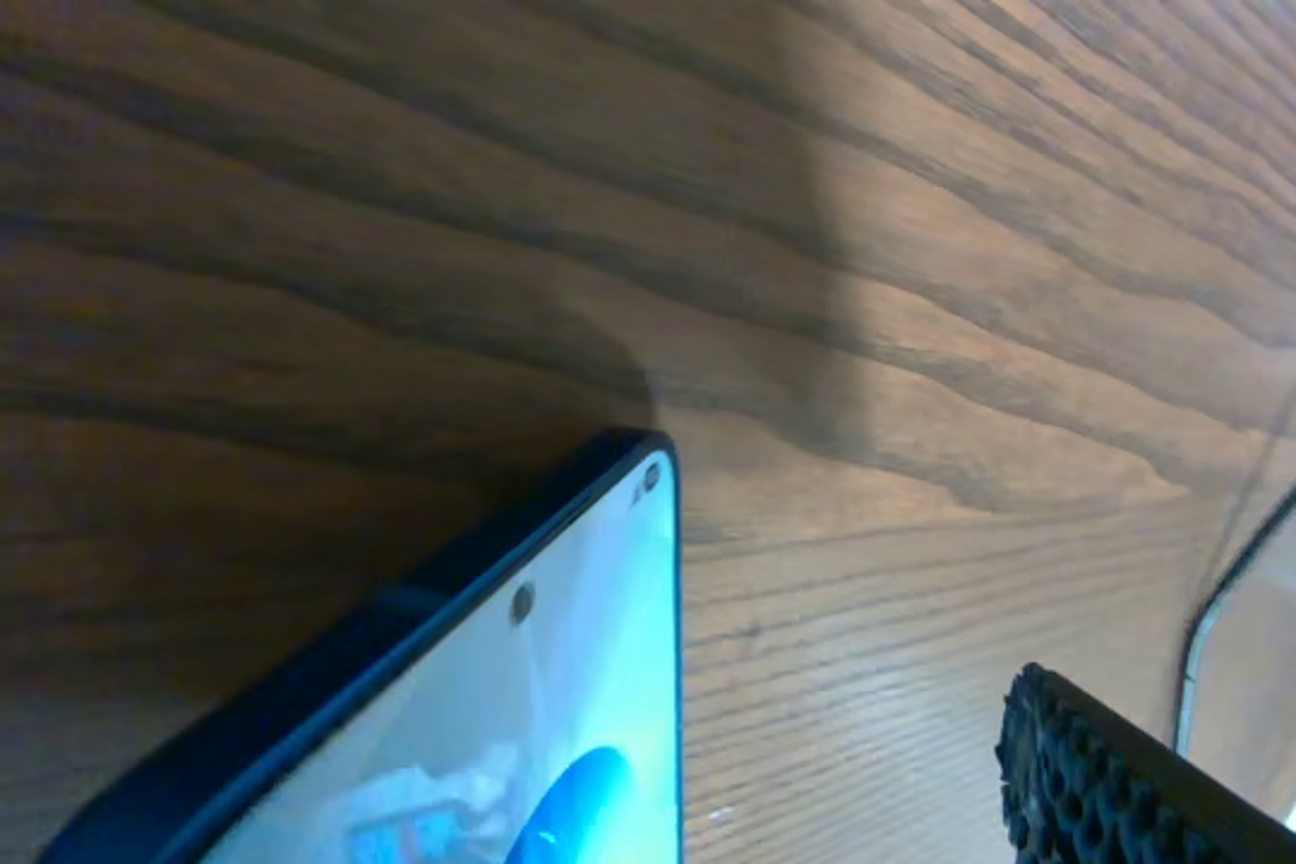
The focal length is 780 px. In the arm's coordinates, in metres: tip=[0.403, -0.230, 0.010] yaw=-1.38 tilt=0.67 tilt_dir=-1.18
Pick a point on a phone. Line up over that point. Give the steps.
Phone: at (459, 735)
Where the gripper would land: (667, 663)
Gap right in the picture: about -0.033 m
Gap up in the picture: about 0.015 m, after correcting for the viewing angle (in raw pixels, the point is below the landing spot)
Picture right, in the arm's axes = (cos(yaw), sin(yaw)) = (cos(-1.38), sin(-1.38)) = (0.190, -0.982)
Picture up, in the arm's axes = (-sin(yaw), cos(yaw)) = (0.982, 0.190)
Move = gap right * picture right + gap up * picture up = -0.033 * (0.190, -0.982) + 0.015 * (0.982, 0.190) = (0.008, 0.035) m
New position = tip + move = (0.403, -0.230) + (0.008, 0.035) = (0.411, -0.195) m
Length of the move = sqrt(0.008^2 + 0.035^2) = 0.036 m
Lined up before the move (within 0.02 m)? 0.036 >= 0.02, so no
